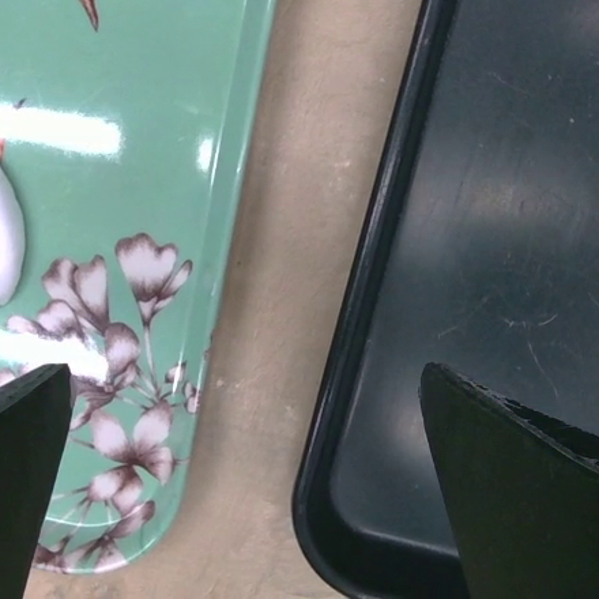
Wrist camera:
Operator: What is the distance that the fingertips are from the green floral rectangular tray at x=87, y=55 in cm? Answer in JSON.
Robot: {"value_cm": 14.2}
